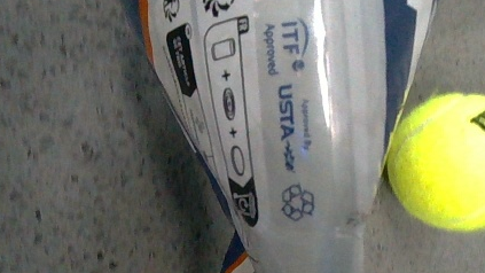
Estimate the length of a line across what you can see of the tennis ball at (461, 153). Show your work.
True size ≈ 6.2 cm
Edges: (456, 229), (466, 94)
Size in the image = √((466 − 456)² + (229 − 94)²) = 135 px
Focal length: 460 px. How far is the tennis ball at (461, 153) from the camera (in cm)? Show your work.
Distance from the camera = focal length × true size / size in the image = 460 × 6.2 / 135 = 21.1 cm
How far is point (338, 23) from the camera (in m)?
0.063
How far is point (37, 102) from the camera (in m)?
0.118
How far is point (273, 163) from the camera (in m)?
0.064
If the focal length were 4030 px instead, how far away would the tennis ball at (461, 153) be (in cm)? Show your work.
Distance from the camera = focal length × true size / size in the image = 4030 × 6.2 / 135 = 185.1 cm
